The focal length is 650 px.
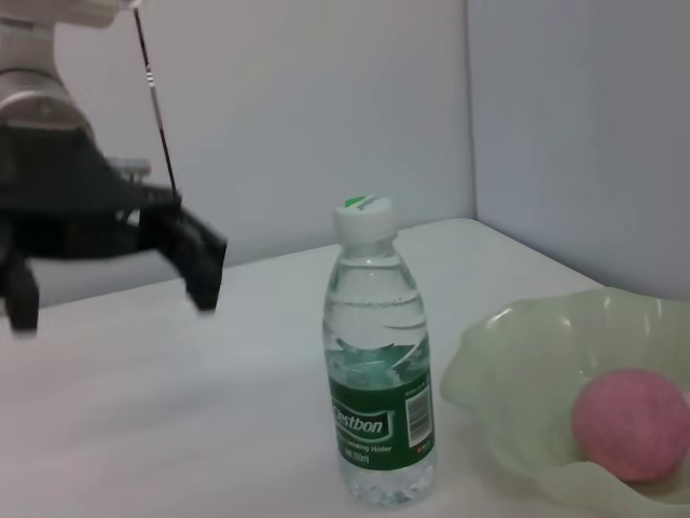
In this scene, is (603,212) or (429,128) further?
(429,128)

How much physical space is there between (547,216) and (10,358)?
55.2cm

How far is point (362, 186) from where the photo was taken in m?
0.806

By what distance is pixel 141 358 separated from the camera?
58.1 cm

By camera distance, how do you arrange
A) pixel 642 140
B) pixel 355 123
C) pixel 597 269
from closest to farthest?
1. pixel 642 140
2. pixel 597 269
3. pixel 355 123

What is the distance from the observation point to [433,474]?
0.392 metres

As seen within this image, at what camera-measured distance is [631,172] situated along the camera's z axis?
57.8 centimetres

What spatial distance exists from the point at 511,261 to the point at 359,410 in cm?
39.3

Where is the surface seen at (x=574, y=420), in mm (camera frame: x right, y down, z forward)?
(130, 93, 385)

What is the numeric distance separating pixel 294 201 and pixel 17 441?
41.0 cm

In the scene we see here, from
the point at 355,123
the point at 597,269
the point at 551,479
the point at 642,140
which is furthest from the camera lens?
the point at 355,123

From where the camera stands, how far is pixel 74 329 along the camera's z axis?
653 millimetres

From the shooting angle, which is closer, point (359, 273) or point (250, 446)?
point (359, 273)

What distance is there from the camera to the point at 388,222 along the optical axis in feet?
1.089

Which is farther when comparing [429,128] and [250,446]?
[429,128]

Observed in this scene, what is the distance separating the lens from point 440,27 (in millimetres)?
767

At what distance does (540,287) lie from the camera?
63.5 centimetres

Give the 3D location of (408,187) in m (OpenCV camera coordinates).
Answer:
(0.070, -0.093, 0.823)

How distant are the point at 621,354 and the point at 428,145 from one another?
0.414 m

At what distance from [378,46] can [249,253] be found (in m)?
0.287

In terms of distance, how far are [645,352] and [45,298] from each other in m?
0.613

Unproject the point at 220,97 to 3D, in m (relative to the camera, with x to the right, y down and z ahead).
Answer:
(-0.145, -0.180, 0.723)

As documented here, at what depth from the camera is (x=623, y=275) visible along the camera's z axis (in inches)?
24.25
